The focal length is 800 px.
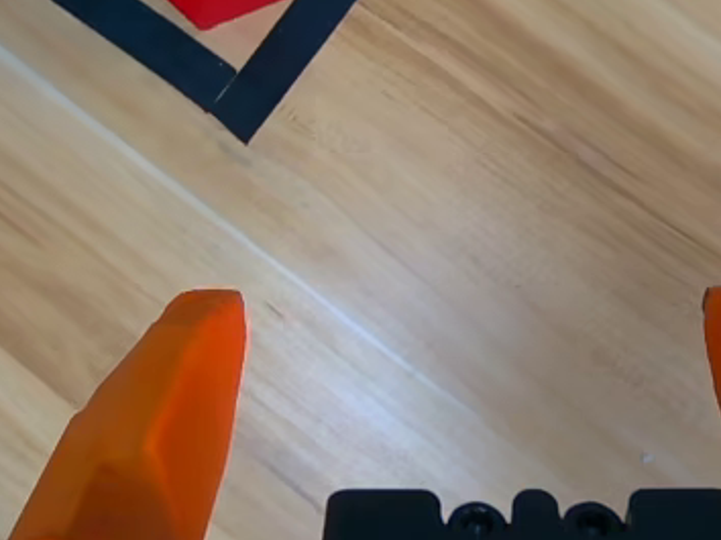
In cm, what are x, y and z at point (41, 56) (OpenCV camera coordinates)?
(-12.3, -8.3, 32.3)

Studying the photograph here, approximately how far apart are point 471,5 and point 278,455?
18.1 centimetres

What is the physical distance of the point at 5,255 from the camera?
32.2 cm

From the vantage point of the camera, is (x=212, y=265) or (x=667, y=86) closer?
(x=667, y=86)

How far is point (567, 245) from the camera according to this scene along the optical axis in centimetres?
28.2

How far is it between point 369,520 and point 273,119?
24.0cm

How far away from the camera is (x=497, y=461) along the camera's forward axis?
0.284 m

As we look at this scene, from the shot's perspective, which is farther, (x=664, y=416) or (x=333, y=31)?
(x=333, y=31)

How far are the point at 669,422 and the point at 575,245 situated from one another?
0.233ft

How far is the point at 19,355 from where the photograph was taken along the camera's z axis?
0.319m

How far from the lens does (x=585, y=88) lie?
0.284 meters

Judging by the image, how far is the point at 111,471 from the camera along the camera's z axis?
0.092 m

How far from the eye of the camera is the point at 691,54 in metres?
0.277

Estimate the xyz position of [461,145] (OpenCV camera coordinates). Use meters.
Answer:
(0.037, -0.046, 0.291)

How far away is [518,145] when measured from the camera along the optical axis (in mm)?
287

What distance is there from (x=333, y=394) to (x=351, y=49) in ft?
0.420

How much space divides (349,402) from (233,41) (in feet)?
0.468

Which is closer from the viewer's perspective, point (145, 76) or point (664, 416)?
point (664, 416)

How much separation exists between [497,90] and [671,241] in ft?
0.273

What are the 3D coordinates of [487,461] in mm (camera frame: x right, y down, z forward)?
(46, 69, 284)

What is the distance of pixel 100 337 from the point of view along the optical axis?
0.313m
